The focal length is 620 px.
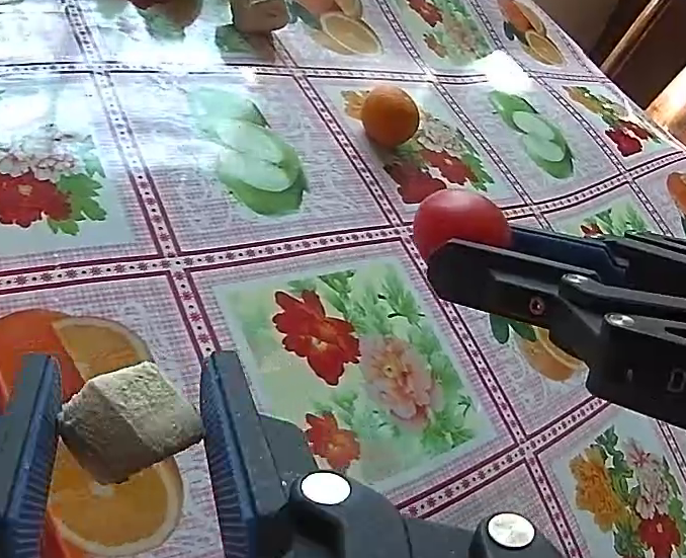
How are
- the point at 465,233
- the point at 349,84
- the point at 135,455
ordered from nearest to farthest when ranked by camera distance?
the point at 135,455, the point at 465,233, the point at 349,84

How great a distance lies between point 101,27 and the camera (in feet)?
1.00

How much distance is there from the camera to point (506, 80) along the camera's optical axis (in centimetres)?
47.9

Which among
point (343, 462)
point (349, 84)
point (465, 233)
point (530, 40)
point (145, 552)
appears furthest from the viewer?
point (530, 40)

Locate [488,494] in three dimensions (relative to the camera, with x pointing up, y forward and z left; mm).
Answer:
(-87, 245, -65)

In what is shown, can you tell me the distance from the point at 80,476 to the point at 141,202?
0.395ft

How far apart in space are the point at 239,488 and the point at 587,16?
77.39 inches

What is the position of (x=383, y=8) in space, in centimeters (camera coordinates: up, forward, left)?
(20.6, 45.8, -4.2)

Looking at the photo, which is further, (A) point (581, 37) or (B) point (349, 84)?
(A) point (581, 37)

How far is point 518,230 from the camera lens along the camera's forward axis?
0.22 meters

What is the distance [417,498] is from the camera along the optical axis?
0.751ft

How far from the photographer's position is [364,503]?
0.278 ft

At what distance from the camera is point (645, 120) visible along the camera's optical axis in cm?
54.1

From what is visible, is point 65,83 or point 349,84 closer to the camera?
point 65,83

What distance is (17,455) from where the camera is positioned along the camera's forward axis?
8.2 centimetres

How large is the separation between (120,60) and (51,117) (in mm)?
65

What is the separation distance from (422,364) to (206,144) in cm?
14.3

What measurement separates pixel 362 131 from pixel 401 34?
143mm

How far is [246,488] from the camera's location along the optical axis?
87 mm

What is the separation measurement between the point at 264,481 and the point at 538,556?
0.04 meters

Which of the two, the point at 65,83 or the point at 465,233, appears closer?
the point at 465,233

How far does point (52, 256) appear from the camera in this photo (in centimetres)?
21.2

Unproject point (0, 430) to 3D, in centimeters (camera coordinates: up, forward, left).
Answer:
(-2.6, 8.6, 5.2)
